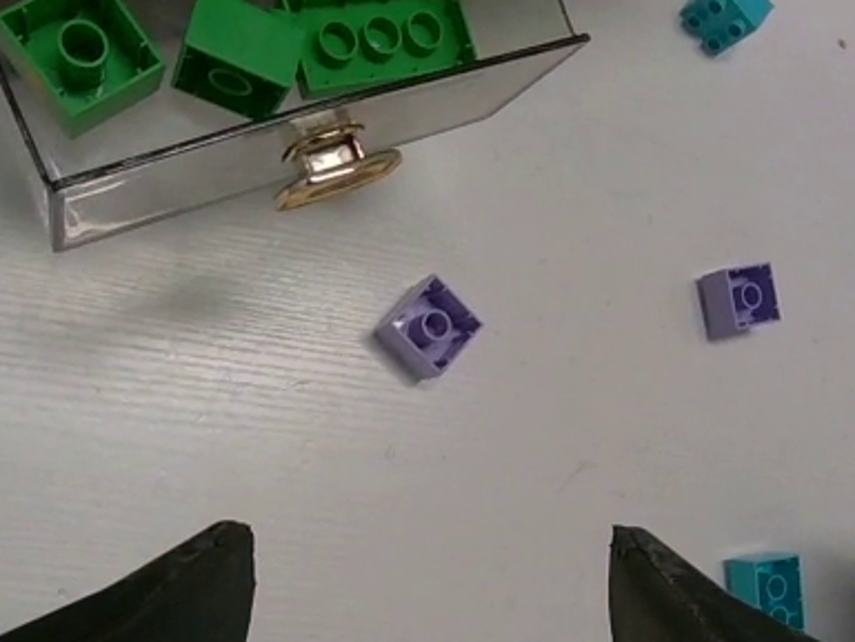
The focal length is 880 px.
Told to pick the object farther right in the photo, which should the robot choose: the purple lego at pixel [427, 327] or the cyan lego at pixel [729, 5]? the cyan lego
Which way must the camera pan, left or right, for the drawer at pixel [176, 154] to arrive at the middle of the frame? left
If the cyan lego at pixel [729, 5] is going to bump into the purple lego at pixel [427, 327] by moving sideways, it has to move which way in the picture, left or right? left
